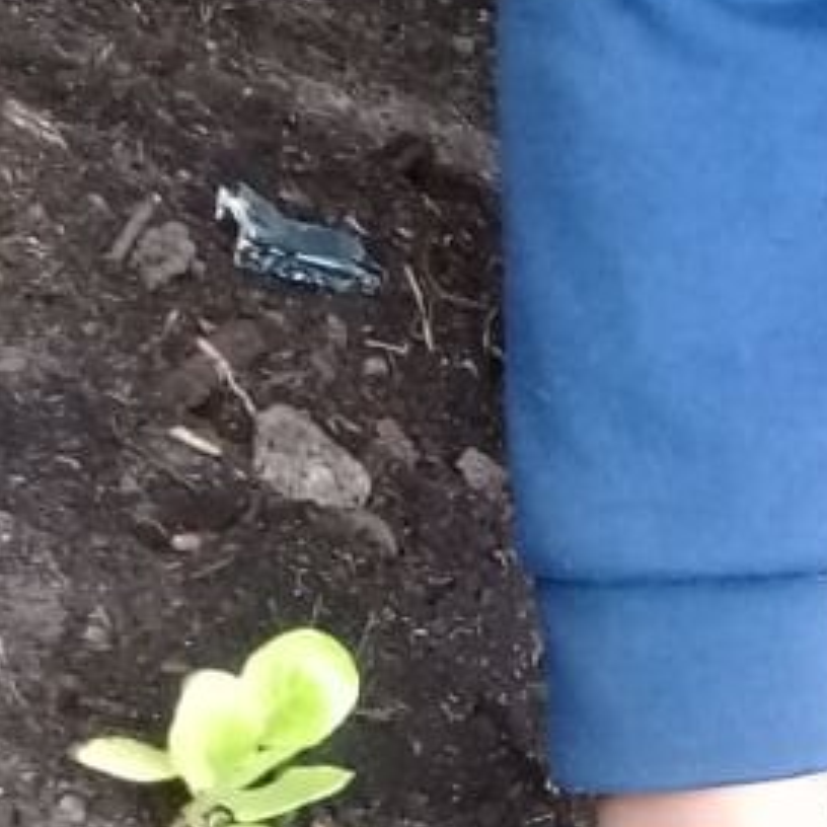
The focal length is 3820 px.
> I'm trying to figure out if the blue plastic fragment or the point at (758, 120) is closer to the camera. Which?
The point at (758, 120).
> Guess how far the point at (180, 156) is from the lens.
Roughly 145 centimeters.
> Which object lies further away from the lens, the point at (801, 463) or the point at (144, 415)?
The point at (144, 415).
